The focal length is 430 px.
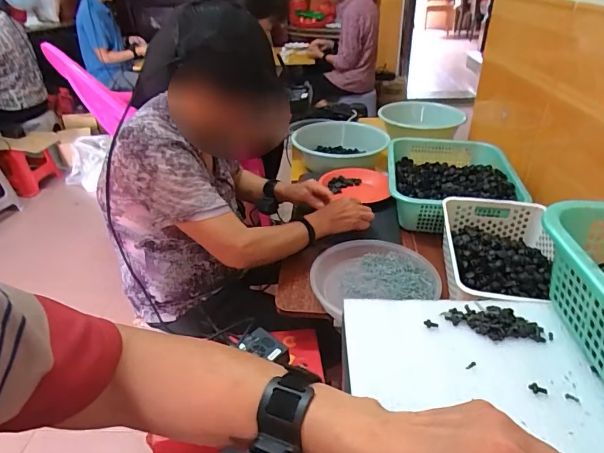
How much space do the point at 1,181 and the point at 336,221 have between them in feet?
7.572

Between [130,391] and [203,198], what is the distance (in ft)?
1.668

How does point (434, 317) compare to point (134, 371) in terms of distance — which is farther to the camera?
point (434, 317)

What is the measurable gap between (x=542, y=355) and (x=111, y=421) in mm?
395

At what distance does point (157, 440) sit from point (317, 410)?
0.492 metres

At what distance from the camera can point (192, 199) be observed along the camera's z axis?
80.6cm

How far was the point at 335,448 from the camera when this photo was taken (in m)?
0.294

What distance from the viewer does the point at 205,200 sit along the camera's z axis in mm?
813

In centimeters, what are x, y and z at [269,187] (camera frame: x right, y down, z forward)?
(-8.7, -10.5, 115.8)

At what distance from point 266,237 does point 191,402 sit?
50.4 cm

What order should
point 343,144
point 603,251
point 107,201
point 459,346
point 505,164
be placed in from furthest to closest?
point 343,144 > point 505,164 > point 107,201 > point 603,251 > point 459,346

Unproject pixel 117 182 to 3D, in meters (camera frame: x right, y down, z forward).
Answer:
(-0.379, -0.091, 0.882)

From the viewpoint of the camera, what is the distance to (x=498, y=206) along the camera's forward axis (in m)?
0.924

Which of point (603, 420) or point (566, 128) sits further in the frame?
point (566, 128)

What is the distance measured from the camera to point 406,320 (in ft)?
1.488

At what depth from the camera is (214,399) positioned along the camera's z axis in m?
0.332

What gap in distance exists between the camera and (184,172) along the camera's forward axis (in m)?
0.809

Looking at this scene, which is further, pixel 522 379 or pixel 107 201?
pixel 107 201

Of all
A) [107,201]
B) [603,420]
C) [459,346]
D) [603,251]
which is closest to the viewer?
[603,420]

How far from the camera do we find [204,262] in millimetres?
993

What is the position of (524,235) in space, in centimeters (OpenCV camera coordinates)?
(47.9, 1.9, 92.6)

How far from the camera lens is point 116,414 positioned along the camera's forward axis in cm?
35.6

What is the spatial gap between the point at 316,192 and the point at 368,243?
0.648 feet
